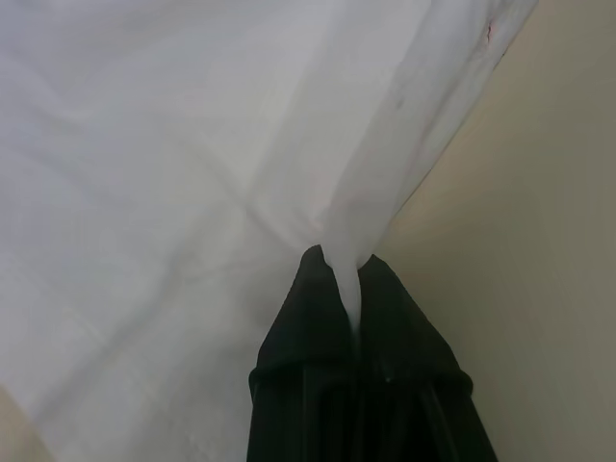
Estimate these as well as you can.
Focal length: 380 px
[request] What is the depth value of pixel (220,147)? A rough figure will do.
[reply] Somewhere near 0.12m.
[request] What is the depth value of pixel (449,137)? A rough figure will do.
[reply] That's 0.11m.
[request] Between pixel (491,101) and pixel (197,254), how far is it? A rough figure will do.
[reply] About 0.09m, straight-line.
[request] Between pixel (491,101) and pixel (362,283), what's closest to the camera?
[reply] Pixel (362,283) is nearer the lens.
[request] Which is closer: pixel (454,148), pixel (317,266)?
[reply] It looks like pixel (317,266) is nearer.
[request] Taking depth into account, what's the distance between pixel (317,266) and pixel (362,283)? A rough figure will do.
[reply] Around 0.01m, point to point.
[request] Let me know the depth of pixel (197,254). A rough figure will do.
[reply] Around 0.10m.
